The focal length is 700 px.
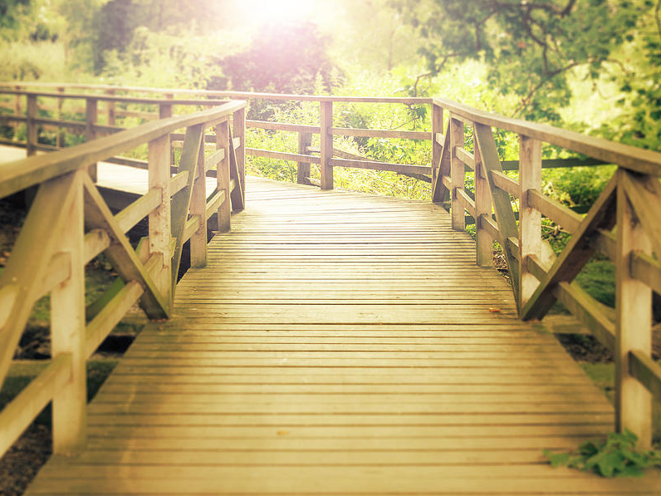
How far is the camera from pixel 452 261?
4.51 m

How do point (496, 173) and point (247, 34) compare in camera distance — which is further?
point (247, 34)

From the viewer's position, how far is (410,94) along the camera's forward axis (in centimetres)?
980

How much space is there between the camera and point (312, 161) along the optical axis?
821 cm

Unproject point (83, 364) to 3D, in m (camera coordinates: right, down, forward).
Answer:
(-0.75, 0.35, 2.13)

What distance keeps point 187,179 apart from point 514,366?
1.95m

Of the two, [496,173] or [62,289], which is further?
[496,173]

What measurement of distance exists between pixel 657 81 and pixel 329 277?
5692mm

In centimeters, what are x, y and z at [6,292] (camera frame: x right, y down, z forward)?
(-75, 10, 164)

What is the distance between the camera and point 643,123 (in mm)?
7834

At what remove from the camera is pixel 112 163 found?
9.75 meters

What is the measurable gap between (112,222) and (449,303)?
1874 mm

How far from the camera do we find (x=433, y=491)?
1.92 meters

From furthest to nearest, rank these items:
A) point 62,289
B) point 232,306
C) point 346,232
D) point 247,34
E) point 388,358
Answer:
point 247,34 > point 346,232 > point 232,306 > point 388,358 > point 62,289

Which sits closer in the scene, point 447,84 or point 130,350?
point 130,350

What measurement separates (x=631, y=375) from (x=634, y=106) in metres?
6.59

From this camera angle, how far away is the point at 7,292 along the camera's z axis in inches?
64.6

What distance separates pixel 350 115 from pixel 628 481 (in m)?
10.1

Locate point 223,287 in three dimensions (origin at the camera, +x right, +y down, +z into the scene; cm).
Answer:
(-60, 22, 391)

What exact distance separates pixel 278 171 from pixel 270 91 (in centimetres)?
388

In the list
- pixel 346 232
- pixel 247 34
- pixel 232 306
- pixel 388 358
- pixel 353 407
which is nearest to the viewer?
pixel 353 407

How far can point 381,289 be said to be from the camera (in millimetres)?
3903

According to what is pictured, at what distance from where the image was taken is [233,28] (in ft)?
76.1
